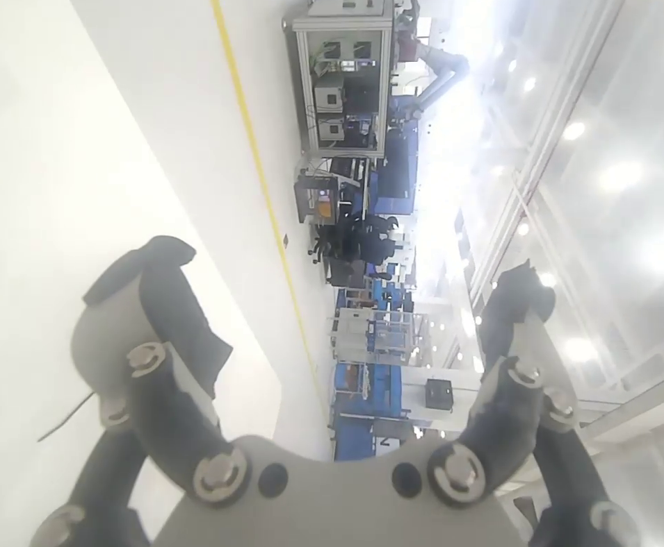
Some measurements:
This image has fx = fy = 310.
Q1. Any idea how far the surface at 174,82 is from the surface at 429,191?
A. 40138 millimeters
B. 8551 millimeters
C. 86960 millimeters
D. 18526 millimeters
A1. B. 8551 millimeters

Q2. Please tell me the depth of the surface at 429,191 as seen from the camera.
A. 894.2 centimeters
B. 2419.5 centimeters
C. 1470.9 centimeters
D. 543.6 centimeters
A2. A. 894.2 centimeters

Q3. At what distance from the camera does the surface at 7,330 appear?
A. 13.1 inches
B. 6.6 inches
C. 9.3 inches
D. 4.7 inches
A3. C. 9.3 inches

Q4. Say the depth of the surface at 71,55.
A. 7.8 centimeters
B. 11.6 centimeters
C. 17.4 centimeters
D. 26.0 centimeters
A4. D. 26.0 centimeters

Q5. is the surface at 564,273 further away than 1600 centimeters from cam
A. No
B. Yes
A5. A. No

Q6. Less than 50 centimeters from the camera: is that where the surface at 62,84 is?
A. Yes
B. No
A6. A. Yes

